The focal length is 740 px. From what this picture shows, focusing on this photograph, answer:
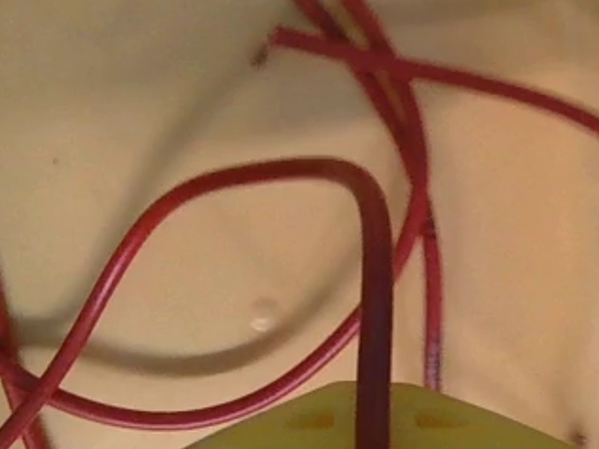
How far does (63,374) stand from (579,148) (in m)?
0.10

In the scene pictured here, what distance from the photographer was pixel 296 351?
0.14 m

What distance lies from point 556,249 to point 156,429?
0.261 ft

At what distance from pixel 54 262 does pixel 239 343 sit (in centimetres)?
3.5

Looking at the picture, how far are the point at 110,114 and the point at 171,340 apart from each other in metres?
0.04

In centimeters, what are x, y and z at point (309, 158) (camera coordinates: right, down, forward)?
(0.2, -1.2, 13.1)

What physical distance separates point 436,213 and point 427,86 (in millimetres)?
23

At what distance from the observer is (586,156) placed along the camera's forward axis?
13.3cm

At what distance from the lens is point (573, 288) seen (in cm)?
13.9

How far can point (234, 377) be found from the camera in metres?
0.14

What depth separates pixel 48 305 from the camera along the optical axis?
0.14 m

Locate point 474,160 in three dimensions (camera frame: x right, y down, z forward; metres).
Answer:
(0.032, -0.012, 0.133)

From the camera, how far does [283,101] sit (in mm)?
129

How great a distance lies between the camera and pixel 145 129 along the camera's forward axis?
129 millimetres

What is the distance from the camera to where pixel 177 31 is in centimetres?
12.5

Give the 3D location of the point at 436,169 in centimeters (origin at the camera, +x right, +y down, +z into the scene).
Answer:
(2.5, -1.0, 13.3)

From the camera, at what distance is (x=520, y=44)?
128 millimetres

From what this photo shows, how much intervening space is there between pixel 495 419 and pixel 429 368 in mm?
59
